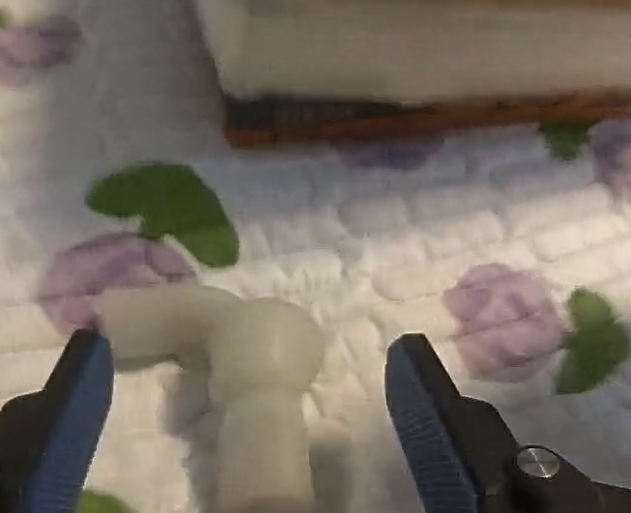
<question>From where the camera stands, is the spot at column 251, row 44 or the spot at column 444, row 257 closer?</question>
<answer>the spot at column 251, row 44</answer>
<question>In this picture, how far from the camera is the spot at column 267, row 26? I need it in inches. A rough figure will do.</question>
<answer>about 6 inches</answer>
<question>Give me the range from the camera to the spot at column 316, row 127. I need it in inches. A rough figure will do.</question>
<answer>about 7 inches</answer>
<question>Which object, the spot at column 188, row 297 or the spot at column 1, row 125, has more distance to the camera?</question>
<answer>the spot at column 1, row 125</answer>
